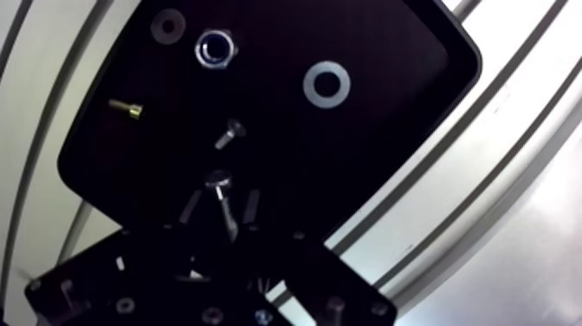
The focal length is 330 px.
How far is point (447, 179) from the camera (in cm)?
19.6
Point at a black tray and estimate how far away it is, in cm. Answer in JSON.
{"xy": [316, 155], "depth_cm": 17.8}
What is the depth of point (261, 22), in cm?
14.6
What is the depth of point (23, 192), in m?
0.184
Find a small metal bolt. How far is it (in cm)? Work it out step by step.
Position in the image: (237, 132)
Edge pixels: (216, 148), (240, 124)
Size in pixels = √((240 − 216)² + (148 − 124)²) = 34 px
True size ≈ 1.8 cm
Distance from the camera = focal length × true size ÷ size in pixels = 330 × 1.8 ÷ 34 = 17.5 cm
